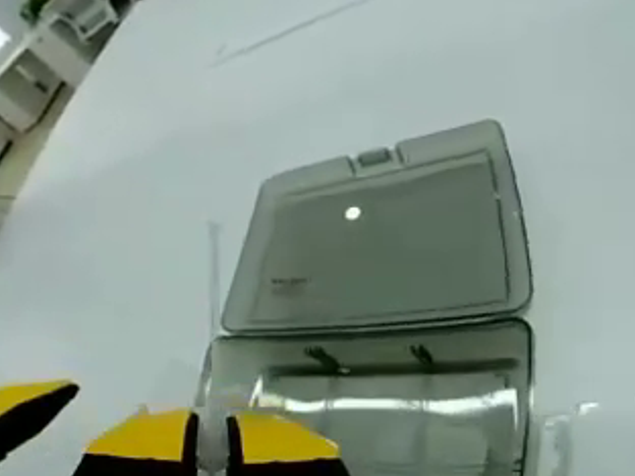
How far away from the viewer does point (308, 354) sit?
225mm

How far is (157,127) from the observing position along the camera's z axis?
0.501 m

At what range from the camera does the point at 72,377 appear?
332mm

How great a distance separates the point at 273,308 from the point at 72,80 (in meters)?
4.051

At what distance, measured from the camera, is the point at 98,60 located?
88.2 centimetres

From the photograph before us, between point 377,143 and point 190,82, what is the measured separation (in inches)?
12.96

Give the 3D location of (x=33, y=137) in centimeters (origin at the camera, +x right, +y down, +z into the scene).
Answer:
(-288.2, -105.2, 364.0)

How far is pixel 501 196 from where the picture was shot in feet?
0.680

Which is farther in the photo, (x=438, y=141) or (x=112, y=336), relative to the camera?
(x=112, y=336)

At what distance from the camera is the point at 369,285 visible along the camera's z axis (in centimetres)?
22.3

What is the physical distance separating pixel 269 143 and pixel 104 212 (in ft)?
0.747

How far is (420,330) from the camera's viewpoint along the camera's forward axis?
18.9cm

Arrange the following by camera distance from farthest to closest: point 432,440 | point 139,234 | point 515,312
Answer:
point 139,234 → point 432,440 → point 515,312

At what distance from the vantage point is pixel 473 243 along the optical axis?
0.680 feet

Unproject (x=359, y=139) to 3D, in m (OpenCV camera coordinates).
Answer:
(0.033, -0.074, 0.320)

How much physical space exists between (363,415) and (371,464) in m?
0.027

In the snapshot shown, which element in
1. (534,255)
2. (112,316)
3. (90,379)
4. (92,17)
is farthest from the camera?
(92,17)

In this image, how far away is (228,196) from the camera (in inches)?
14.12

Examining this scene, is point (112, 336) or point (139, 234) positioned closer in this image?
point (112, 336)

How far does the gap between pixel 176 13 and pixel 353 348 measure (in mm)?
791

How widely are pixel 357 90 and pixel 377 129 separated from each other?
0.180 ft

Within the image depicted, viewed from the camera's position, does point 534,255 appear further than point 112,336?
No

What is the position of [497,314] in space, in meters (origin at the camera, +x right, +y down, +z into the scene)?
(0.077, 0.032, 0.168)
